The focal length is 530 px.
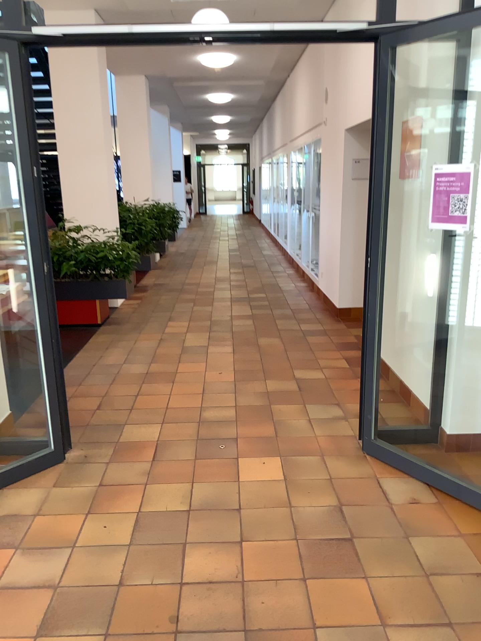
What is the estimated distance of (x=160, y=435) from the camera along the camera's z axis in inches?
134

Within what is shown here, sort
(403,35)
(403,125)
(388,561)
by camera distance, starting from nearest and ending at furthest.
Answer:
(388,561) < (403,35) < (403,125)

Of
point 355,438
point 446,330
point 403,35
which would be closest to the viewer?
point 403,35

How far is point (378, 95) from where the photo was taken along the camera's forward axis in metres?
2.81

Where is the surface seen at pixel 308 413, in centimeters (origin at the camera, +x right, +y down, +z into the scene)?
(48, 69, 370)

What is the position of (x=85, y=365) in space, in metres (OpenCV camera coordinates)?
(-1.35, 0.45, 4.65)

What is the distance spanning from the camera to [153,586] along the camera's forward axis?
2154 mm

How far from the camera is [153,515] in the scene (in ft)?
8.53

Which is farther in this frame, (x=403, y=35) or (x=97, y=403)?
(x=97, y=403)

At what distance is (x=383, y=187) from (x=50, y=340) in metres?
2.13

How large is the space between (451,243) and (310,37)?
1309mm

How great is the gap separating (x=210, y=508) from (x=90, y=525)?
578 millimetres

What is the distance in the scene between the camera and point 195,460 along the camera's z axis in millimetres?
3102

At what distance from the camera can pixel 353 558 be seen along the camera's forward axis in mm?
2287

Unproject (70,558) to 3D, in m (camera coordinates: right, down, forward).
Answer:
(-0.74, 1.06, 2.32)

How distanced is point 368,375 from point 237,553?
4.35 feet

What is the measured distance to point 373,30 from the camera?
2.70 metres

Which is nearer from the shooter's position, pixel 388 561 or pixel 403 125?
pixel 388 561

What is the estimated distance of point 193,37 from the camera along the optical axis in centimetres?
273

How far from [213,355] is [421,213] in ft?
7.07

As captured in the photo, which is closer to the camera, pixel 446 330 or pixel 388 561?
pixel 388 561

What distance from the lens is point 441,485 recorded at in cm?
273

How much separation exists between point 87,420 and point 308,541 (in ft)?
6.03
